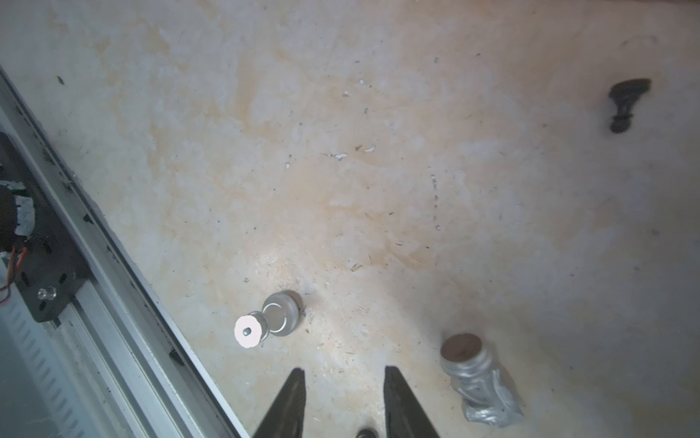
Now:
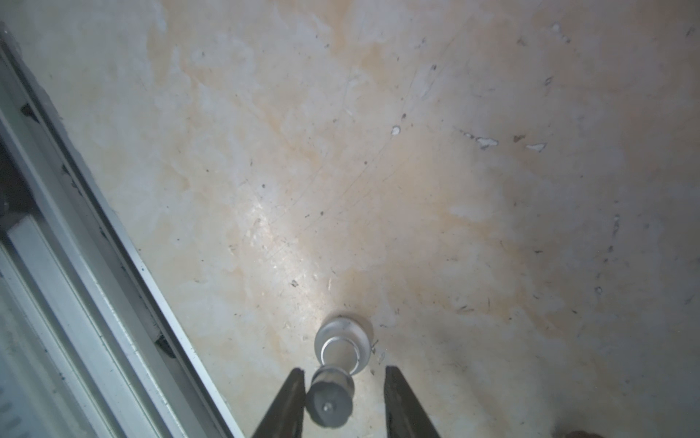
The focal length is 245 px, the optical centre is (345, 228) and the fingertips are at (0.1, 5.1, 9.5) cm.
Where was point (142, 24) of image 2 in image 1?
[143, 149]
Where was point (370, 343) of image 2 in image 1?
[299, 307]
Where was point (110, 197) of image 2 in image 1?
[133, 255]
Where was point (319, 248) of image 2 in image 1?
[257, 251]
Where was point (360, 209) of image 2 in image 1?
[276, 219]
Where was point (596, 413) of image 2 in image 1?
[468, 319]
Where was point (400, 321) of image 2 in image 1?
[317, 287]
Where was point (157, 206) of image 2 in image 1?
[159, 252]
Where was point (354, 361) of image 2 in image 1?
[283, 319]
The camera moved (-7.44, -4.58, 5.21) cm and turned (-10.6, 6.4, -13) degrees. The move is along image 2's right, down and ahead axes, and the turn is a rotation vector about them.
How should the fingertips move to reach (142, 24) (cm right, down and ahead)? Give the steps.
Match in image 1: (143, 149)
Lens distortion: small
Corrected for the turn = (143, 149) rotated by (10.6, -6.4, 13) degrees = (101, 24)
Parallax in x = 101 - 142 = -41 px
Pixels from centre = 101 - 345 = -244 px
Depth = (focal length * move right - pixels from centre * move ahead) / parallax = (245 * (-7.44) - (-244) * 5.21) / (-41) = (-1822.8 - (-1271.24)) / (-41) = -551.56 / (-41) = 13.5 cm
Right of the camera: about -11.2 cm
Down from the camera: about -10.5 cm
Offset = (right, down, depth) - fingertips = (-11.2, -10.5, 13.5) - (0.1, 5.1, 9.5) = (-11.3, -15.6, 4.0) cm
Between the fingers? no
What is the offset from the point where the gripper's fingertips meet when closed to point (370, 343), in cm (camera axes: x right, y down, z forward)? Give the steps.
Match in image 1: (299, 307)
Lens distortion: small
Corrected for the turn = (299, 307) rotated by (10.6, -6.4, 13) degrees = (261, 246)
Parallax in x = 261 - 370 = -109 px
Pixels from centre = 261 - 345 = -84 px
Depth = (focal length * move right - pixels from centre * move ahead) / parallax = (245 * (-7.44) - (-84) * 5.21) / (-109) = (-1822.8 - (-437.64)) / (-109) = -1385.16 / (-109) = 12.7 cm
Right of the camera: about 1.3 cm
Down from the camera: about 5.5 cm
Offset = (right, down, depth) - fingertips = (1.3, 5.5, 12.7) - (0.1, 5.1, 9.5) = (1.2, 0.4, 3.2) cm
Between the fingers? no
